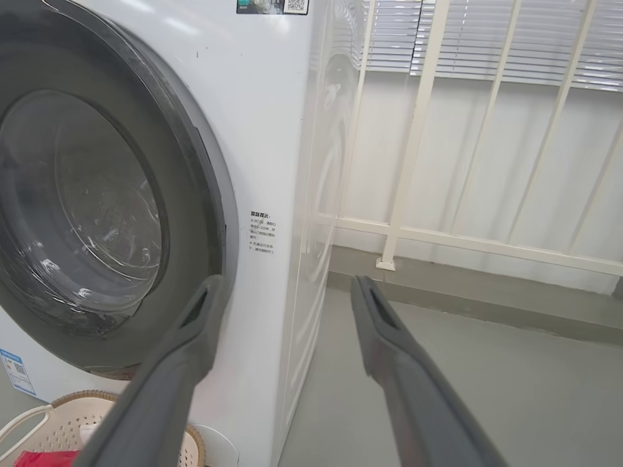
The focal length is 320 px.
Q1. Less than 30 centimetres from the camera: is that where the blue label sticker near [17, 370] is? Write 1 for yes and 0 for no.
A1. 0

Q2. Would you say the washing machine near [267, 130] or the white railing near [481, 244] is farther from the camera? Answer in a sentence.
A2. The white railing, it's more distant.

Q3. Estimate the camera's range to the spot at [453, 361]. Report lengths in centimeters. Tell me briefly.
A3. Estimated at 94.8 centimetres.

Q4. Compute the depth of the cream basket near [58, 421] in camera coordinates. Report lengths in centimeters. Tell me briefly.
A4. Maybe 47.2 centimetres.

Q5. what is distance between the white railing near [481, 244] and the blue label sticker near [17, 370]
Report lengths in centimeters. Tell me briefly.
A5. About 135.0 centimetres.

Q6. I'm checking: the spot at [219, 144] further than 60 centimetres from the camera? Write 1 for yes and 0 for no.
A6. 0

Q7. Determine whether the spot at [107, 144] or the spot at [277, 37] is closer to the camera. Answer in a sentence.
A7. The spot at [277, 37] is nearer the lens.

